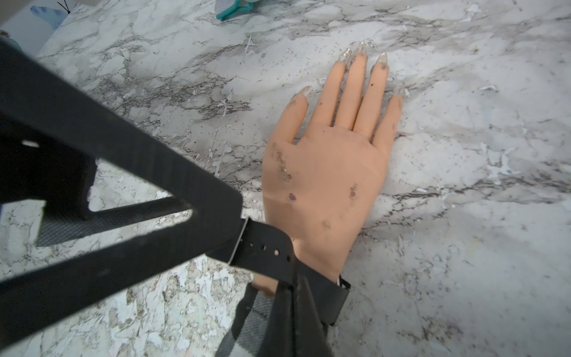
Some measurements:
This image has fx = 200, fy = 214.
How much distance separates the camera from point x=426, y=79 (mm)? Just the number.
182
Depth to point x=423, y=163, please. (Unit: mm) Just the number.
157
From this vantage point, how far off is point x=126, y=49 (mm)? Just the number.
339
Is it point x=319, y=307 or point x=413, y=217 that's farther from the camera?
point x=413, y=217
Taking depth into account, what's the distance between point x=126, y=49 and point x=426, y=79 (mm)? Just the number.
447
